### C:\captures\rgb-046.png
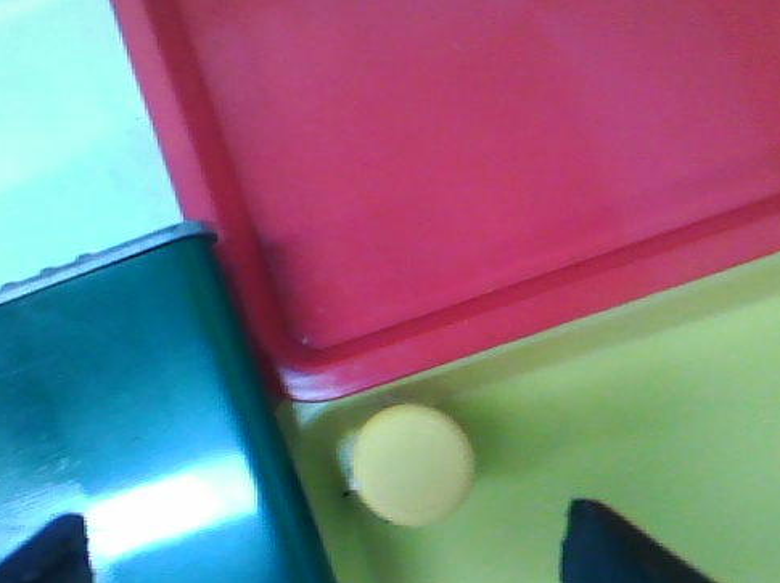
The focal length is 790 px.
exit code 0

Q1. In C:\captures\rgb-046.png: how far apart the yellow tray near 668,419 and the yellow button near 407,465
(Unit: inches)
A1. 5.0

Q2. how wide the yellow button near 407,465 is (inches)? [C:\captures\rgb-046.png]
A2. 1.5

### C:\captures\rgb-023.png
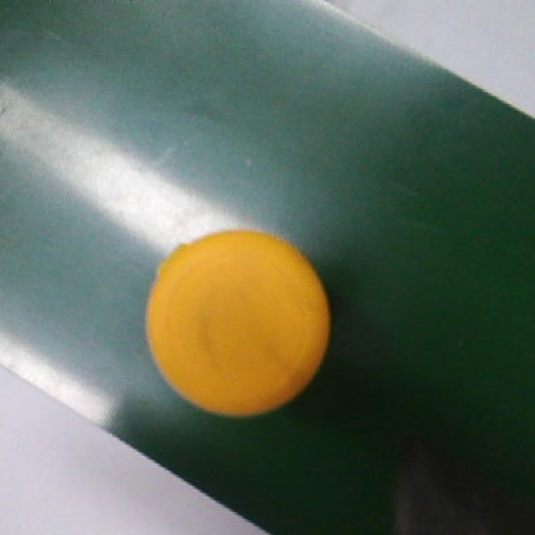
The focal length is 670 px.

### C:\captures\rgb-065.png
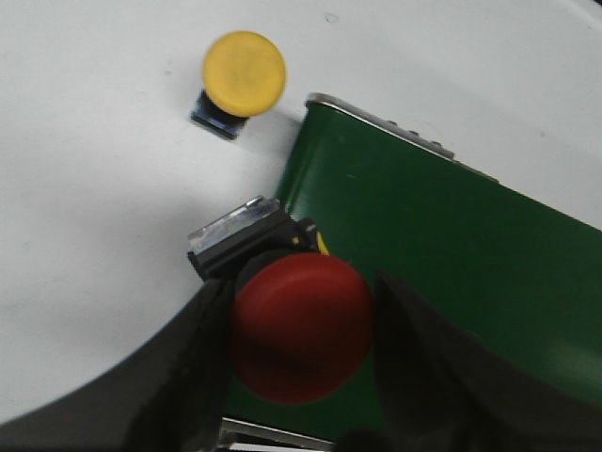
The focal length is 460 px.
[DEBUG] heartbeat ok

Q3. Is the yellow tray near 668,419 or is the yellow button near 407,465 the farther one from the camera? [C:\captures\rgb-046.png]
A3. yellow tray

